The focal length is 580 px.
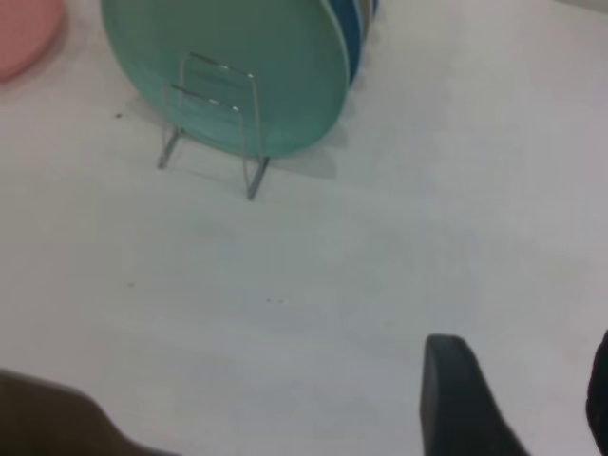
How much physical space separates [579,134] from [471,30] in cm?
16.5

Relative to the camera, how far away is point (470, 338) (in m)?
0.46

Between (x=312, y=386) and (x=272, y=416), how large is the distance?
1.44 inches

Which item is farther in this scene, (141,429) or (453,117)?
(453,117)

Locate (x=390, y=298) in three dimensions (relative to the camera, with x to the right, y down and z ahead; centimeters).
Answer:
(7.5, 5.4, 47.0)

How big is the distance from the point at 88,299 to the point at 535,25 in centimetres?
55.5

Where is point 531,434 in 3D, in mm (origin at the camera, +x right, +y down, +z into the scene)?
(170, 148, 427)

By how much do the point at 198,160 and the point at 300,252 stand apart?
0.13 m

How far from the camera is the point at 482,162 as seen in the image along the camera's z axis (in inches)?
21.67

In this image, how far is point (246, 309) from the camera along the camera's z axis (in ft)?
1.49

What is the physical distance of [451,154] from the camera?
0.55m

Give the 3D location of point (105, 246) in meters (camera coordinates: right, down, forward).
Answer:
(-0.156, 0.011, 0.469)

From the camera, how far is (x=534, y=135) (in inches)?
22.58

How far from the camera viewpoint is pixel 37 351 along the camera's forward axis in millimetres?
422

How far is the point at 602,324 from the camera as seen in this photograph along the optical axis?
47.7cm

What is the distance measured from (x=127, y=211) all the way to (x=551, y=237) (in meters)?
0.37

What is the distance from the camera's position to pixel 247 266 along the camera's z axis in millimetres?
472

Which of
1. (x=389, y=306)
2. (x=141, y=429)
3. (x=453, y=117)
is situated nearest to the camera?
(x=141, y=429)

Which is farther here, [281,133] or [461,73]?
[461,73]

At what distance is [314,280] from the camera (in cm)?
47.2

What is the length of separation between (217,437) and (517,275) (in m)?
0.28

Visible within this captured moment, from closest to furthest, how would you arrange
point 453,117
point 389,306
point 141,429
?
point 141,429 → point 389,306 → point 453,117

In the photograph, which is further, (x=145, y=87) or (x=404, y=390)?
(x=145, y=87)
